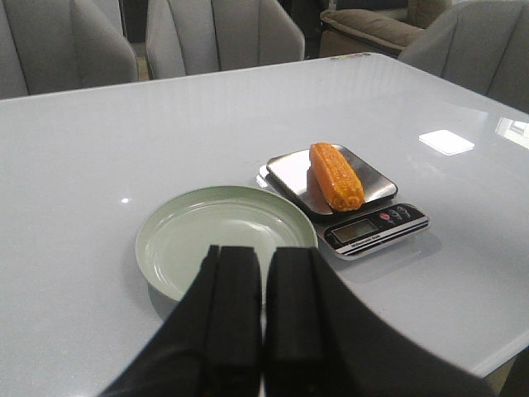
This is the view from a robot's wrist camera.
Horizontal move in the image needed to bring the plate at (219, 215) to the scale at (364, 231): right.
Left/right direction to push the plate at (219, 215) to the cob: right.
